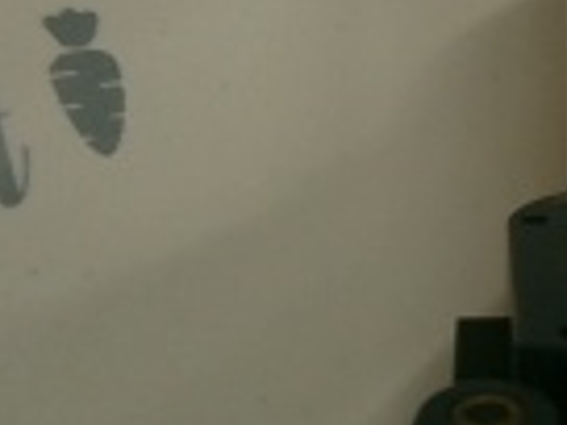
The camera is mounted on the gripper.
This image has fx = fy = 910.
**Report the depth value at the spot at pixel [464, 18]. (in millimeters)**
149 mm.

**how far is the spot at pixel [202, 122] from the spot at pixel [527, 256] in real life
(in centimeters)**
6 cm.

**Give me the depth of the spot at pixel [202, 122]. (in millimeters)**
134 mm.

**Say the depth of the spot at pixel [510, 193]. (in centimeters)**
14 cm.

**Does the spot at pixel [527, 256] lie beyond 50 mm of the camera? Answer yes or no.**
Yes.

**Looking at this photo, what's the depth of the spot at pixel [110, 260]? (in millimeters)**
126 mm.

